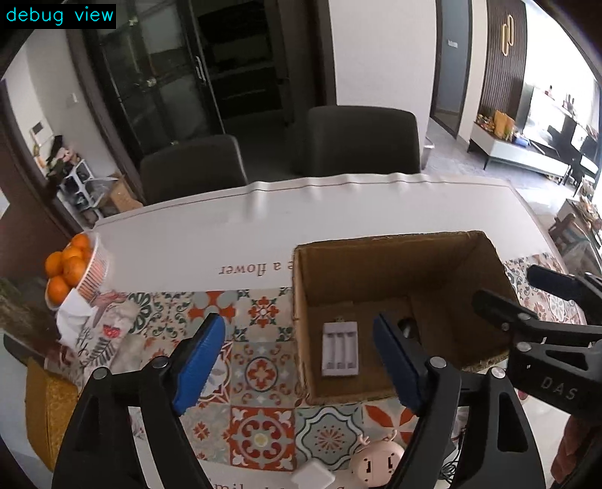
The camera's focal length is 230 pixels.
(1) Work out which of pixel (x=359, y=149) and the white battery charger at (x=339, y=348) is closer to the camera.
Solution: the white battery charger at (x=339, y=348)
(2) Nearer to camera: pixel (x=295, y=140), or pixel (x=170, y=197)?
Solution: pixel (x=170, y=197)
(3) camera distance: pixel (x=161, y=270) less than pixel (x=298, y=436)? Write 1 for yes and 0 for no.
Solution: 0
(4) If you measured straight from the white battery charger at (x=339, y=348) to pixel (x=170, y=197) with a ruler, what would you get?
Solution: approx. 638 millimetres
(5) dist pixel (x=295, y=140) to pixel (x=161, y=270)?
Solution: approx. 1426 millimetres
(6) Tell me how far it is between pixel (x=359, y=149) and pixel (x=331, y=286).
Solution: approx. 527 millimetres
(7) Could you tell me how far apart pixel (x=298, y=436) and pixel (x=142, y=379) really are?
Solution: approx. 272 millimetres
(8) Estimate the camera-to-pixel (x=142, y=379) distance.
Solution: approx. 62 millimetres
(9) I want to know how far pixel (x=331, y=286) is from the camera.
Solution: approx. 297 millimetres
